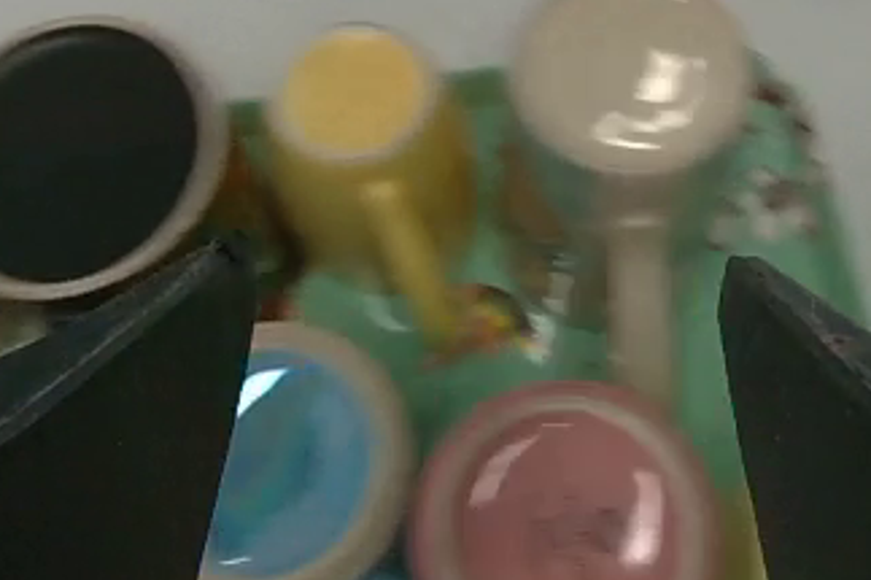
Suppose the mug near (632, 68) and the pale yellow cup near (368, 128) switched positions. On which side of the mug would the pale yellow cup then be, right or left?
right
If this photo were flipped left to right, would the mug appear to the left or right of the handle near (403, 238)?
left
With y growing downward, would a filter keeping objects whose y is smaller than the y of the mug keep the handle?
no
